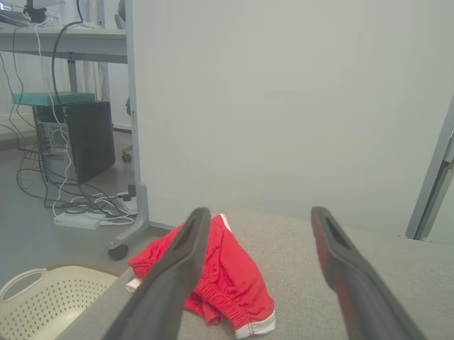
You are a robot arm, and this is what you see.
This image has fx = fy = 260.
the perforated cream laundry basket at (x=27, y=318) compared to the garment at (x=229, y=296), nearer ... The garment
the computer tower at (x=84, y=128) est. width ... 48.1 centimetres
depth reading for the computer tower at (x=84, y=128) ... 152.4 centimetres
